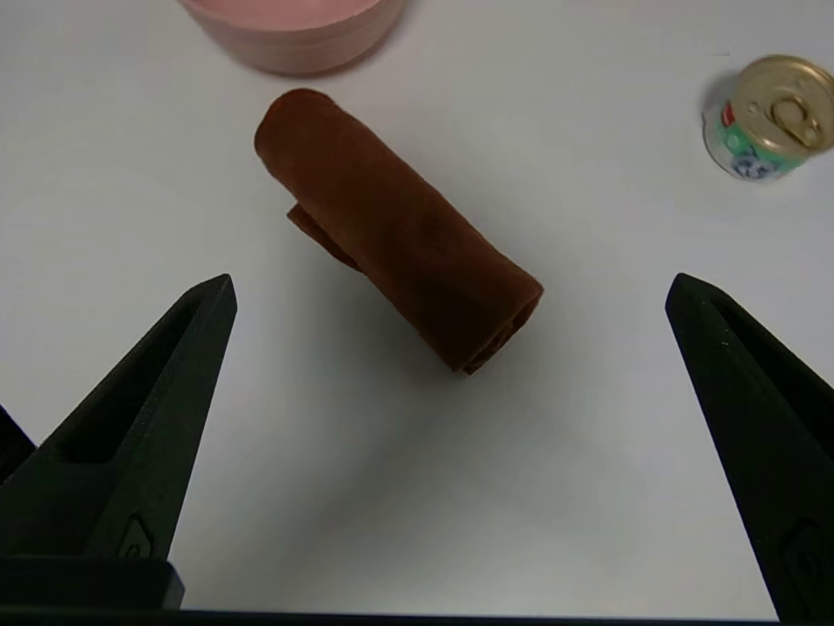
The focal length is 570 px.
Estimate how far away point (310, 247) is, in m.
0.33
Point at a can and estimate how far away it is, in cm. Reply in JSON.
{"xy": [776, 123], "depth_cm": 32.7}
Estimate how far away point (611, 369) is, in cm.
31.7
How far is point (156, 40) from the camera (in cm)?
36.5
